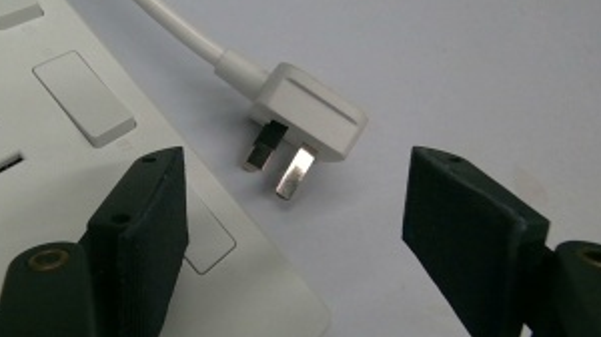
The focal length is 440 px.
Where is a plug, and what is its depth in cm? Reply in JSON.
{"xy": [305, 115], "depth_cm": 13.8}
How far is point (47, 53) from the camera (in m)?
0.124
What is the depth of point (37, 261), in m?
0.068
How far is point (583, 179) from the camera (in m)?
0.229
